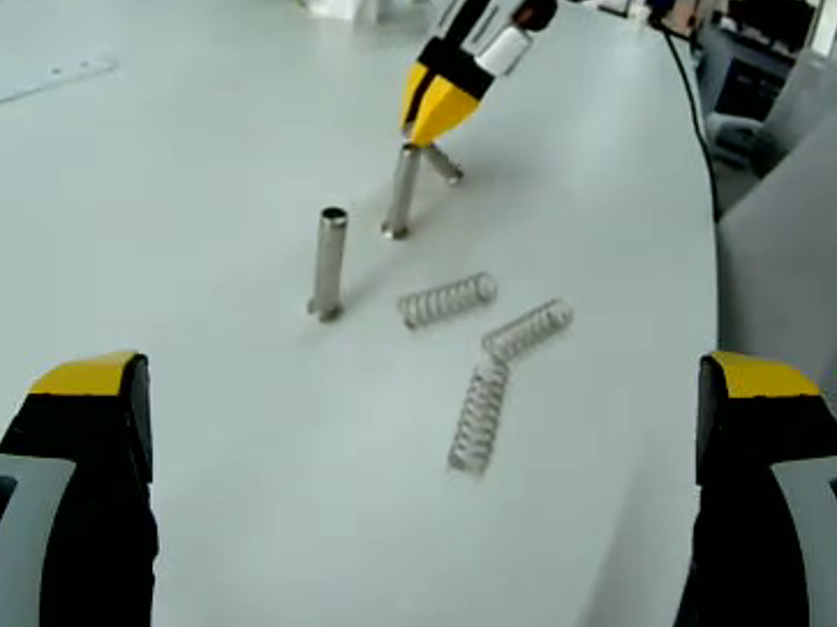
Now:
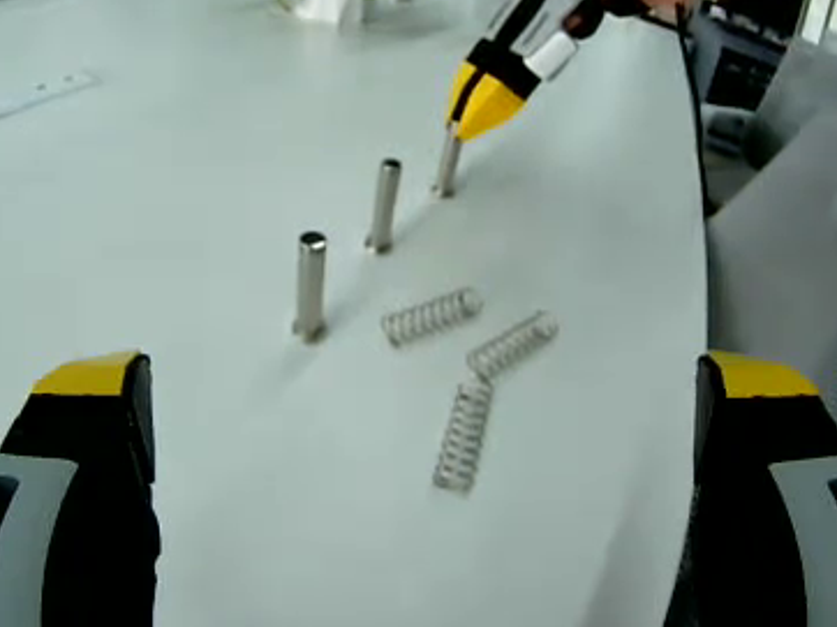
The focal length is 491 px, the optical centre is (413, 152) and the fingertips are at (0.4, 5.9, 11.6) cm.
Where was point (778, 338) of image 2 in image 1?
[786, 337]
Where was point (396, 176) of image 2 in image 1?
[415, 162]
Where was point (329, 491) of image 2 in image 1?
[342, 471]
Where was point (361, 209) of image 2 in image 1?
[380, 193]
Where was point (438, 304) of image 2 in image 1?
[454, 288]
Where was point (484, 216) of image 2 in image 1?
[499, 206]
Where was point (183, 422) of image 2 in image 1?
[192, 402]
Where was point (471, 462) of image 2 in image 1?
[486, 443]
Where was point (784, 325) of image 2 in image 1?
[793, 324]
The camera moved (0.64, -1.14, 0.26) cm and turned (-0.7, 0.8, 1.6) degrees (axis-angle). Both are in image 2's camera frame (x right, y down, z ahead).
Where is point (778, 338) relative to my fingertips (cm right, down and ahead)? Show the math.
Same point in image 1: (786, 337)
Lens distortion: too large to triangulate
Depth ≈ 22.3 cm
Right of the camera ≈ 22.4 cm
Down from the camera ≈ 11.5 cm
Offset = (right, down, depth) - fingertips = (22.4, 11.5, 22.3) - (0.4, 5.9, 11.6) = (22.0, 5.6, 10.7) cm
Between the fingers? no
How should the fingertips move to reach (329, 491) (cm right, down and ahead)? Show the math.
Same point in image 1: (342, 471)
Lens distortion: too large to triangulate
Depth ≈ 15.1 cm
Right of the camera ≈ -3.2 cm
Down from the camera ≈ 12.8 cm
Offset = (right, down, depth) - fingertips = (-3.2, 12.8, 15.1) - (0.4, 5.9, 11.6) = (-3.6, 6.9, 3.5) cm
Between the fingers? no
